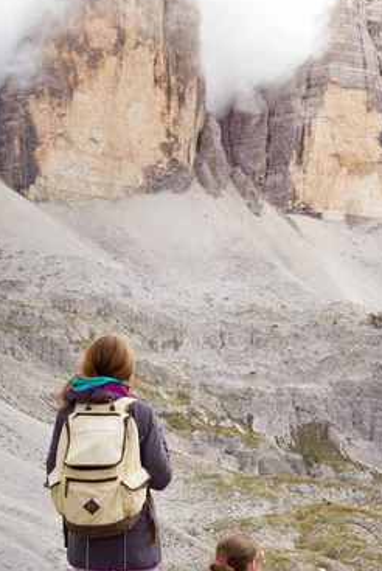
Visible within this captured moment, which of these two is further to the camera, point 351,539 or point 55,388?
point 55,388

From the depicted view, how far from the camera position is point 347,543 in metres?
30.1

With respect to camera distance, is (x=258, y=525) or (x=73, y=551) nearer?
(x=73, y=551)

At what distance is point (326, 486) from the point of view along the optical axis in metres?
44.1

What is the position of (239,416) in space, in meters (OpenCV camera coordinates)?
(3.55, 9.56, 64.75)

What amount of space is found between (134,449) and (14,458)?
28.5 meters

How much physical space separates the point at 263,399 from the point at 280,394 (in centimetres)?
195

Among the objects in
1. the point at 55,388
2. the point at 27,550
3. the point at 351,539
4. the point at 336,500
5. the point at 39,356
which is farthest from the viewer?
the point at 39,356

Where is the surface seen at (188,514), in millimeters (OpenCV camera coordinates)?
(-94, 9247, 35748)

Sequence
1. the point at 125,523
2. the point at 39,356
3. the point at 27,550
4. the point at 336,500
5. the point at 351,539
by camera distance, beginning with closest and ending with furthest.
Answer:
the point at 125,523, the point at 27,550, the point at 351,539, the point at 336,500, the point at 39,356

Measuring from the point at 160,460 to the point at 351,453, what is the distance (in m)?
60.6

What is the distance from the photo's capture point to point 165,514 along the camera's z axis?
35.1 m

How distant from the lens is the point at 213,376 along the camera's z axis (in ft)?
236

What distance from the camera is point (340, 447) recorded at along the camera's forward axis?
213 feet

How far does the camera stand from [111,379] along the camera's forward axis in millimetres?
6919

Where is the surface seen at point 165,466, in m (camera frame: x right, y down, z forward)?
(-0.20, 1.41, 6.90)

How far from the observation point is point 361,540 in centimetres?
3084

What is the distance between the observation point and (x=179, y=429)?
55919mm

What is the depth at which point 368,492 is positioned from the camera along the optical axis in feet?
148

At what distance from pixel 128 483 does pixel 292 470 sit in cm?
5156

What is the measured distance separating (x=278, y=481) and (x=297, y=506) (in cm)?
635

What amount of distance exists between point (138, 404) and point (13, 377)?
44051mm

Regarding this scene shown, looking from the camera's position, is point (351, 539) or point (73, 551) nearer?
point (73, 551)
